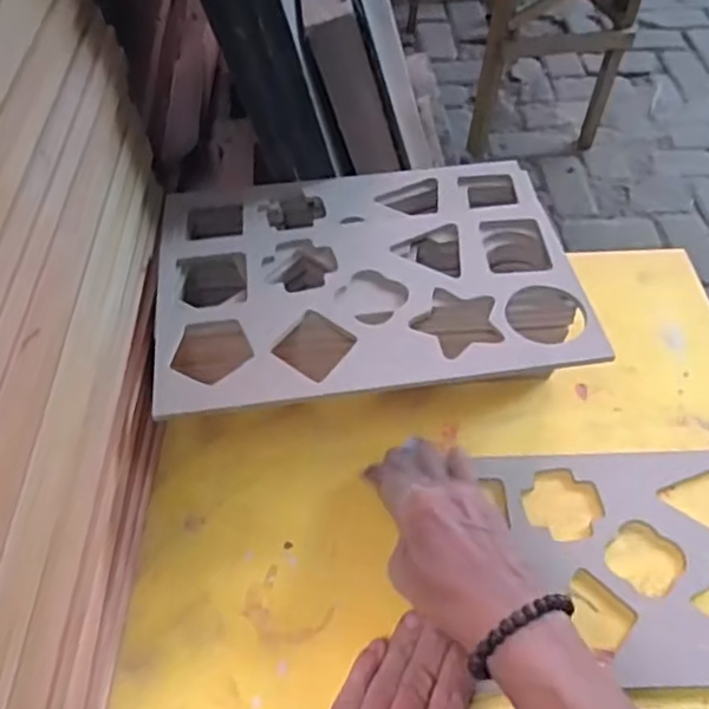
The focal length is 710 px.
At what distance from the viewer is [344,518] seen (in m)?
0.506

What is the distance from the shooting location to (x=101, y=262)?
0.440 m

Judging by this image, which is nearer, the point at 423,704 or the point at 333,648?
the point at 423,704

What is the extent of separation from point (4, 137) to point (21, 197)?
28mm

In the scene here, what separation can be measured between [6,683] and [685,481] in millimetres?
447

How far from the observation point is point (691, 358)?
1.942 ft

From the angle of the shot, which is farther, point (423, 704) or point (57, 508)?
point (423, 704)

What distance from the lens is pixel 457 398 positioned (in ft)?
1.889

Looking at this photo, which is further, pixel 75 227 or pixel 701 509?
pixel 701 509

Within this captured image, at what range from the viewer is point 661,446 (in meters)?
0.533

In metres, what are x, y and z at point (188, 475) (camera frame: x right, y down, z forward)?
(-0.124, 0.090, 0.530)

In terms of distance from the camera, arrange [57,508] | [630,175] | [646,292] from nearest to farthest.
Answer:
1. [57,508]
2. [646,292]
3. [630,175]

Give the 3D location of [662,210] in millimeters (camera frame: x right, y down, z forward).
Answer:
(682, -318, 1576)

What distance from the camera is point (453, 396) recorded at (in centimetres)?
57.7

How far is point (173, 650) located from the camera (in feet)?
1.481

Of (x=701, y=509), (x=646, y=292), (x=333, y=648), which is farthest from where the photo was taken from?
(x=646, y=292)

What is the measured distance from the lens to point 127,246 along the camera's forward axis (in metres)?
0.493

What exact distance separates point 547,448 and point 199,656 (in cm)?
28.6

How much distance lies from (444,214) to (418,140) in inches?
15.76

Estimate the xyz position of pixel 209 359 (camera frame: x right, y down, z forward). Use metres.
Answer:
(-0.107, 0.004, 0.525)

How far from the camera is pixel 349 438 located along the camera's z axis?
0.545 m

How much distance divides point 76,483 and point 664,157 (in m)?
1.666

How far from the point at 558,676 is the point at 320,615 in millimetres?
165
